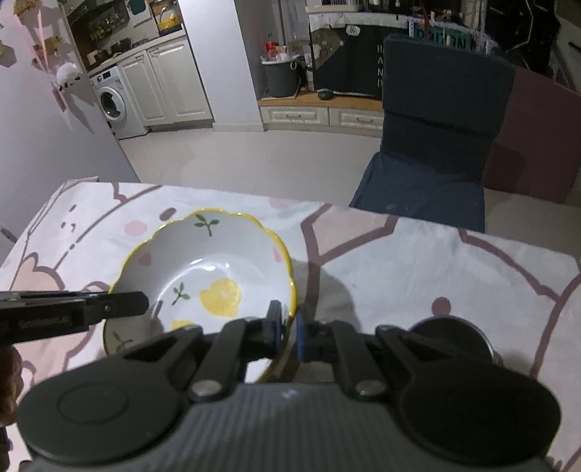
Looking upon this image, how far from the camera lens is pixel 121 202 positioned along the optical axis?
41.6 centimetres

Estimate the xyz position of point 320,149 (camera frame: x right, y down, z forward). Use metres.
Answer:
(0.191, -0.559, 1.716)

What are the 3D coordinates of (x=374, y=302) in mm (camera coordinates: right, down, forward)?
(80, 63, 248)

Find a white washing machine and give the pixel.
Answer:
[115, 104]

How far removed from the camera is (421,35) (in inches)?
43.99

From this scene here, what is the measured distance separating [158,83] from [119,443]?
8.388 feet

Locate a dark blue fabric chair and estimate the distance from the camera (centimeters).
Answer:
(434,141), 79.0 centimeters

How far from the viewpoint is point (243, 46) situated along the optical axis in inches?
58.70

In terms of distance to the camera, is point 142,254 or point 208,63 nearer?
point 142,254

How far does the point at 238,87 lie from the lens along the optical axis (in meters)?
1.769

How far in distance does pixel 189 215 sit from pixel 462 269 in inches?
10.60

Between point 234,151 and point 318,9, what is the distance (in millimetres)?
1133

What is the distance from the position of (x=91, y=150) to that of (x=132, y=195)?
0.694m

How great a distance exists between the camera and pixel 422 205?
75.1 centimetres

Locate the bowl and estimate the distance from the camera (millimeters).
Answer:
[210,275], 204 millimeters

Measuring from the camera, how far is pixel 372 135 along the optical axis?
5.706 ft

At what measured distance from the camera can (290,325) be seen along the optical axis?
0.134m

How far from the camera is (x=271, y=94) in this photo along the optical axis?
179.3 centimetres

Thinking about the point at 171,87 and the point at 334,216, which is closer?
the point at 334,216

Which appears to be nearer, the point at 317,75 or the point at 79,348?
the point at 79,348
